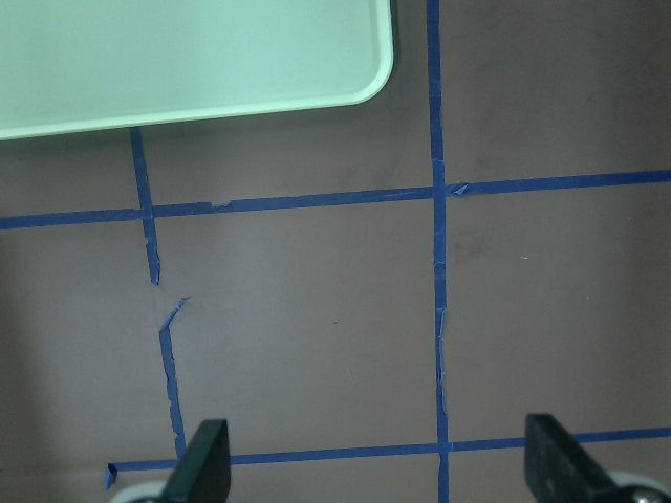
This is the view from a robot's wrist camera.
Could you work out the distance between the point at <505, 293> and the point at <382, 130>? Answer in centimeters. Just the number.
17.6
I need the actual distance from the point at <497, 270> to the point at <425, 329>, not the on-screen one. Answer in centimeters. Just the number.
8.0
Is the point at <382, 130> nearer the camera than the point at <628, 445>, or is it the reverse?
point at <382, 130>
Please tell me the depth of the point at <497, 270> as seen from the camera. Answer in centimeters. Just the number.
41.6
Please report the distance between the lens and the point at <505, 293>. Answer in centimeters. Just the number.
42.1
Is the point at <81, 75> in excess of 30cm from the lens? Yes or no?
yes
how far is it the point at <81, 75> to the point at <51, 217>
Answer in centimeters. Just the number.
11.8
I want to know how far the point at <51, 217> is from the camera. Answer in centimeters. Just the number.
40.3
